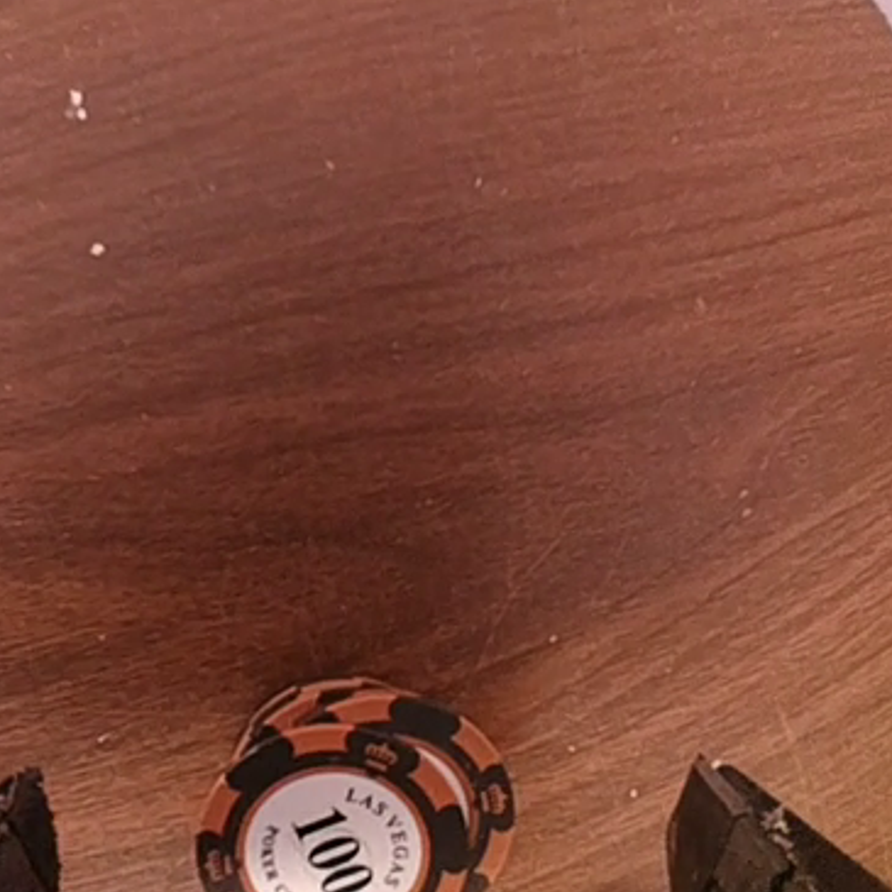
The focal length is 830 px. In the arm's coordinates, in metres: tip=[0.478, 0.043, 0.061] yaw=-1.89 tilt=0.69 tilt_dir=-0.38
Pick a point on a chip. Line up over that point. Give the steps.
Chip: at (333, 856)
Going straight down, the gripper lands at: (366, 800)
Offset right in the picture ≈ -0.005 m
Offset up in the picture ≈ -0.008 m
Picture right, in the arm's axes = (cos(yaw), sin(yaw)) = (cos(-1.89), sin(-1.89)) = (-0.314, -0.949)
Picture up, in the arm's axes = (-sin(yaw), cos(yaw)) = (0.949, -0.314)
Move = offset right × picture right + offset up × picture up = -0.005 × (-0.314, -0.949) + (-0.008) × (0.949, -0.314) = (-0.006, 0.007) m
Target = tip + move = (0.478, 0.043) + (-0.006, 0.007) = (0.472, 0.050) m
Length of the move = √((-0.006)² + 0.007²) = 0.009 m
Lined up before moving (within 0.02 m)? 0.009 < 0.02, so yes
